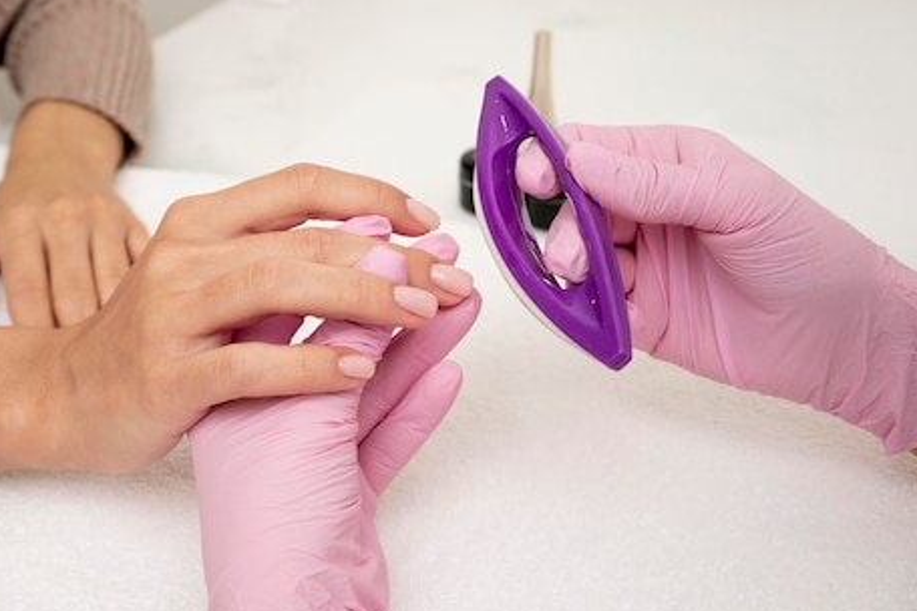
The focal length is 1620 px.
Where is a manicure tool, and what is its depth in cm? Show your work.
Location: (519, 244)
Opposite edges: (485, 87), (614, 368)
Span in pixels = √((614 - 485)² + (368 - 87)²) = 309 px
Physical span ≈ 9.3 cm
Distance = focal length · physical span / span in pixels = 1620 · 9.3 / 309 = 48.8 cm
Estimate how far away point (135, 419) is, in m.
0.475
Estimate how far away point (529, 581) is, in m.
0.467
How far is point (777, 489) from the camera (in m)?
0.499
